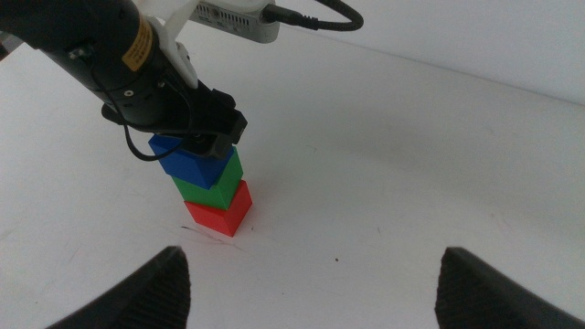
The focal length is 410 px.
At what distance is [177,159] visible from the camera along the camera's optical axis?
1.188 feet

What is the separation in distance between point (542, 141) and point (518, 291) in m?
0.52

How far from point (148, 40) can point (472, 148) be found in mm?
431

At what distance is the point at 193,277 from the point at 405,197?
0.854ft

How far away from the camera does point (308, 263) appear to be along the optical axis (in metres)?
0.45

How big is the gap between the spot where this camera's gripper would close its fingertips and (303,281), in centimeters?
33.4

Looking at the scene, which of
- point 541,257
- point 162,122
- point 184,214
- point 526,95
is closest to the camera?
point 162,122

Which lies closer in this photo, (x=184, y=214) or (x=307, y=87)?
(x=184, y=214)

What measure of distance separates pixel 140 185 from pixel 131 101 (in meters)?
0.30

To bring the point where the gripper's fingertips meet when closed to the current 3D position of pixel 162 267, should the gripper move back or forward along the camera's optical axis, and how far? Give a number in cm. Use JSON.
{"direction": "back", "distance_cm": 2.0}

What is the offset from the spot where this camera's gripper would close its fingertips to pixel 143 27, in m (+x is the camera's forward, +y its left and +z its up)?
(0.114, 0.087, 0.110)

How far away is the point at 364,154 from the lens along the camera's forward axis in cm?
53.4

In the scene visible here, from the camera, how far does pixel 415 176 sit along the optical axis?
19.99 inches

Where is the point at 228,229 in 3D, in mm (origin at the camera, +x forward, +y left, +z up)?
(463, 65, -71)

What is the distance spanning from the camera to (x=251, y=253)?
0.47 meters

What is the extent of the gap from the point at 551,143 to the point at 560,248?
14.6cm

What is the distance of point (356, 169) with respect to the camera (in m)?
0.52

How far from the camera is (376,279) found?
0.44 m

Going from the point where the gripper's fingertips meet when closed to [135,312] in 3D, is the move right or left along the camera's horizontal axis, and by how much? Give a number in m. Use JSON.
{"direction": "left", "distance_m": 0.037}

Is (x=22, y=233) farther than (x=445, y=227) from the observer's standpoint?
Yes

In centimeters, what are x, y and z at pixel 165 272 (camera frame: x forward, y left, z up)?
(9.8, 2.8, -2.5)

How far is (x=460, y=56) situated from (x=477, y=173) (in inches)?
7.18

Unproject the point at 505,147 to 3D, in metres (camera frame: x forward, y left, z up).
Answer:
(0.523, -0.276, 0.024)

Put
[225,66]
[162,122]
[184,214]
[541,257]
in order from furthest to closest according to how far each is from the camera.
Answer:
1. [225,66]
2. [184,214]
3. [541,257]
4. [162,122]

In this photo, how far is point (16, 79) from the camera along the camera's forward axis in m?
0.68

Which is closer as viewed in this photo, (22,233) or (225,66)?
(22,233)

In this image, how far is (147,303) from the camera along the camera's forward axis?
0.09 m
